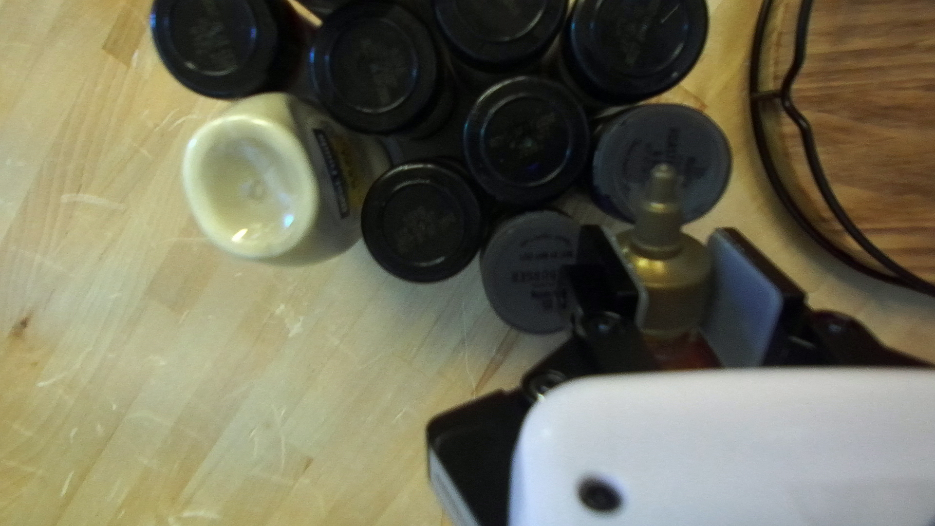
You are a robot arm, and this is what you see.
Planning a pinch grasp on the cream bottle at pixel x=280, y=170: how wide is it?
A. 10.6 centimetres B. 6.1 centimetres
B
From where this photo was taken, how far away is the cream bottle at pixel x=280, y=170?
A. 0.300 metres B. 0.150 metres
B
